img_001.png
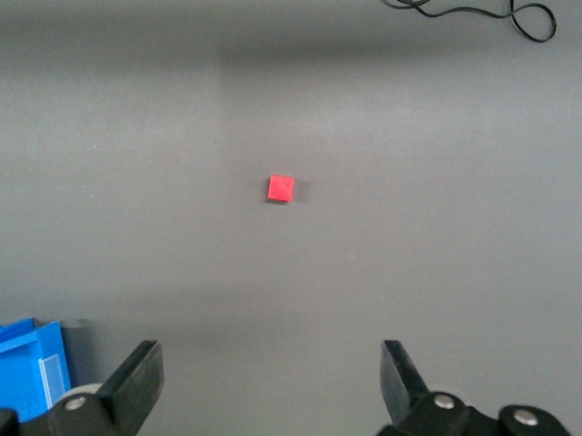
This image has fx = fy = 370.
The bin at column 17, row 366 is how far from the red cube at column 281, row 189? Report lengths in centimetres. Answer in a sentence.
I'd say 53.7cm.
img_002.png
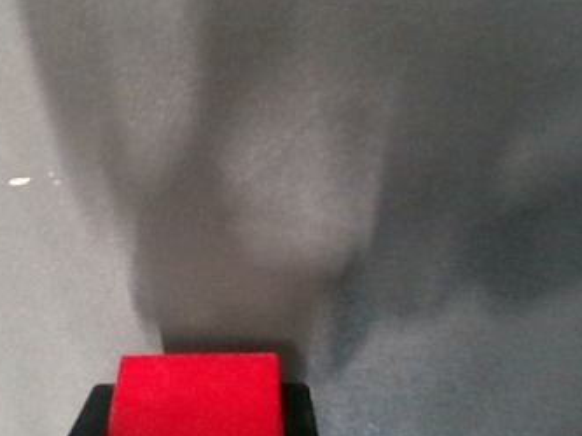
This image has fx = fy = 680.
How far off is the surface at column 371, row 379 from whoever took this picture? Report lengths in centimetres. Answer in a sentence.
It's roughly 16.0cm from the lens.
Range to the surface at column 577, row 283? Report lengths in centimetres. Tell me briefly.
About 13.7cm from the camera.
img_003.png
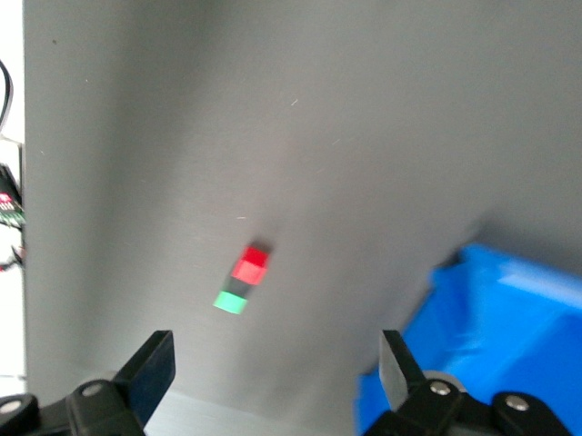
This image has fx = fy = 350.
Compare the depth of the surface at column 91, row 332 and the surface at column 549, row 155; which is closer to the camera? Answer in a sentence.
The surface at column 549, row 155 is closer.
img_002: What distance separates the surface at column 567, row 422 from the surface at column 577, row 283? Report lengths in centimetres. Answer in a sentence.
It's about 4.2cm.
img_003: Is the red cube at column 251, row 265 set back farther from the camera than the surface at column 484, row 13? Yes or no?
Yes
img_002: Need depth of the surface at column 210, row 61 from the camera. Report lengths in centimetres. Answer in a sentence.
Its depth is about 11.6cm.
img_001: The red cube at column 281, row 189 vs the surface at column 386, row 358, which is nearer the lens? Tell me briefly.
The surface at column 386, row 358.
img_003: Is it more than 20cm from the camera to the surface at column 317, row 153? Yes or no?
Yes
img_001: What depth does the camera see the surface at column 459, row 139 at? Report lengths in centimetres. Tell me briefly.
Somewhere near 59.8cm.
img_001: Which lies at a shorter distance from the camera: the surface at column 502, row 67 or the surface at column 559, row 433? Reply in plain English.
The surface at column 559, row 433, by the look of it.
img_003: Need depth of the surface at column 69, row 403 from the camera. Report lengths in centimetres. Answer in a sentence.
The camera is 10.1cm from the surface at column 69, row 403.
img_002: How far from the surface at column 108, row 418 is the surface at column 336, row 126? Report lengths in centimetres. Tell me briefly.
approx 7.8cm
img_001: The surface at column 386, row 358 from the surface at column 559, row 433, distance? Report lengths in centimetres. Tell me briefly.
Best guess: 5.5cm.
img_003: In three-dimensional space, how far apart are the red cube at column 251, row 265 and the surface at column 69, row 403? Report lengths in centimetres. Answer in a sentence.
That's roughly 39.4cm.
